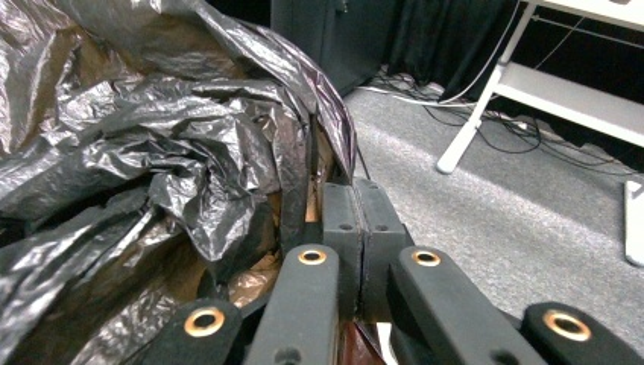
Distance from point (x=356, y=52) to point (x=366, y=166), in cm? Looks like 58.0 cm.
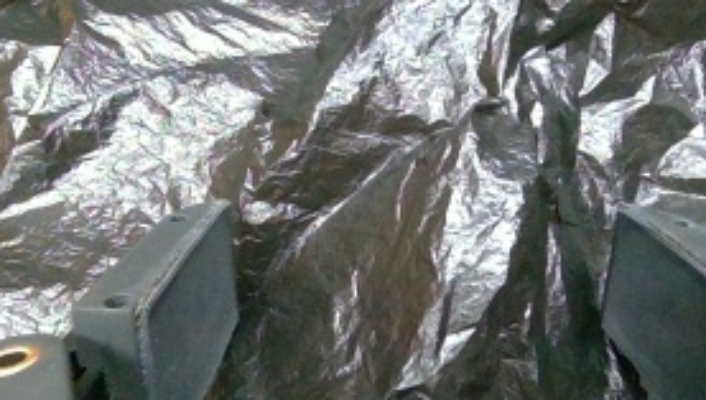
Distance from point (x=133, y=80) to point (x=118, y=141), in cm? Looks like 1.7 cm.
